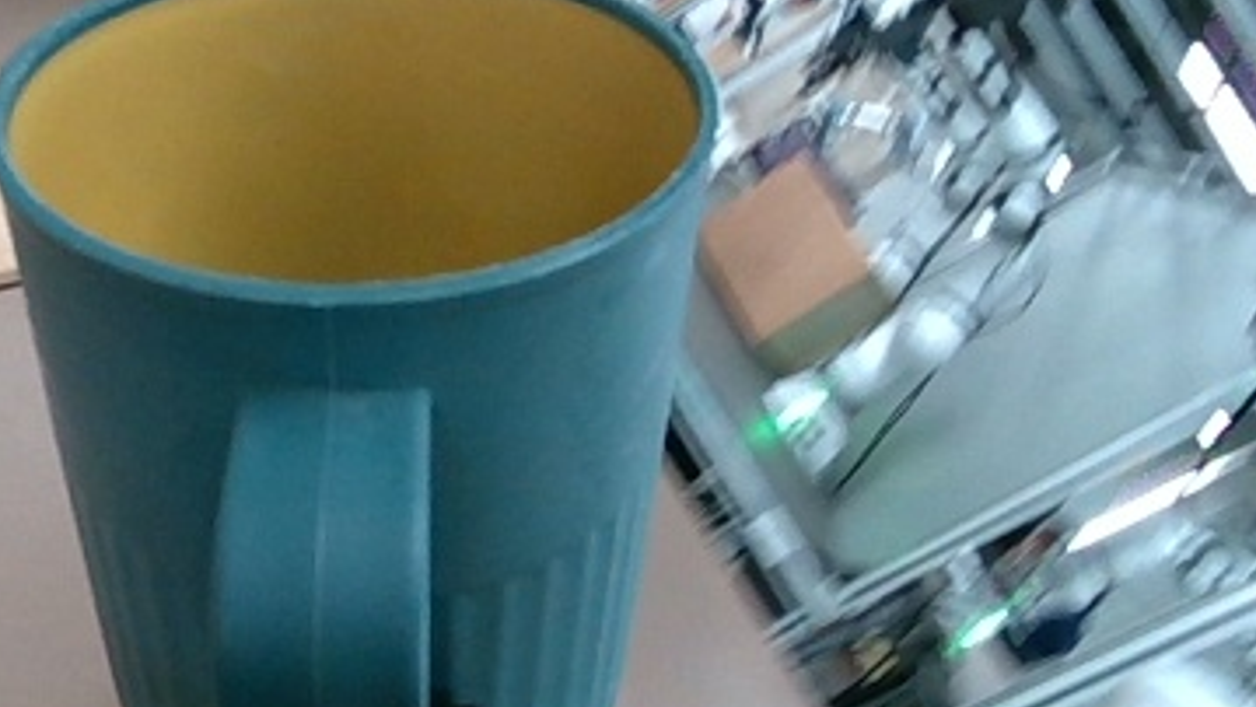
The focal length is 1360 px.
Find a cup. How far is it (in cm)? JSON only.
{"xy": [355, 211], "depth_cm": 19.3}
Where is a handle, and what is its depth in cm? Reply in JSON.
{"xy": [323, 516], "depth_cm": 11.2}
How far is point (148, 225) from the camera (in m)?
0.17
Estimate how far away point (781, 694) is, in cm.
155.2
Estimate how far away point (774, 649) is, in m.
1.65
